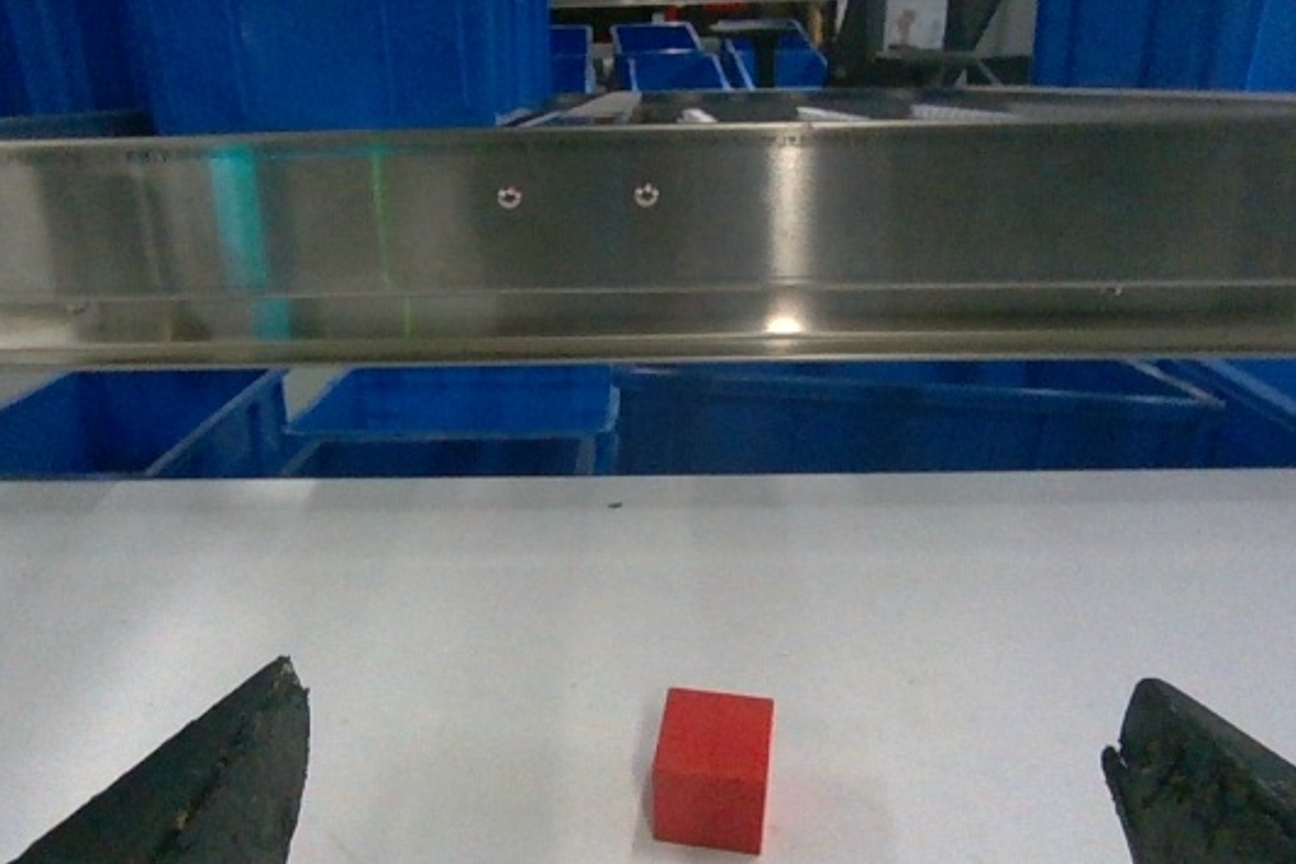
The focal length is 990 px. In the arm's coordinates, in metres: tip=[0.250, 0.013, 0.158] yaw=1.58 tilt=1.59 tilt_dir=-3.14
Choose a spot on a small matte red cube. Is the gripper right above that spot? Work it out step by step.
Small matte red cube: at (711, 770)
Where the gripper would land: below the picture
Gap right in the picture ≈ 0.015 m
Gap up in the picture ≈ 0.143 m
Picture right, in the arm's axes = (cos(yaw), sin(yaw)) = (cos(1.58), sin(1.58)) = (-0.009, 1.000)
Picture up, in the arm's axes = (-sin(yaw), cos(yaw)) = (-1.000, -0.009)
Move = gap right × picture right + gap up × picture up = 0.015 × (-0.009, 1.000) + 0.143 × (-1.000, -0.009) = (-0.143, 0.014) m
New position = tip + move = (0.250, 0.013) + (-0.143, 0.014) = (0.107, 0.027) m
Length of the move = √((-0.143)² + 0.014²) = 0.144 m
Lined up (within 0.02 m)? 0.144 ≥ 0.02, so no
